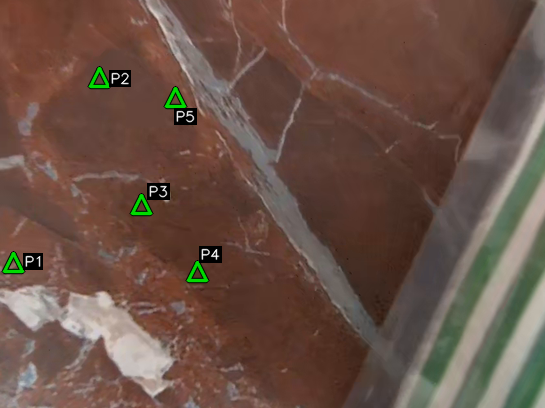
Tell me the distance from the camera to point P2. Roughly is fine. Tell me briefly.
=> Maybe 138 mm.
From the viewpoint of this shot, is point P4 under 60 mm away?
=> no
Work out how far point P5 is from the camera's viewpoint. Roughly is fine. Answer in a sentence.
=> I'd estimate 141 mm.
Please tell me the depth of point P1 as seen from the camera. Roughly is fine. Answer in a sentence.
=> It's roughly 135 mm from the lens.
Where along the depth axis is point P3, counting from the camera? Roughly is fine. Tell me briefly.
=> 139 mm or so.
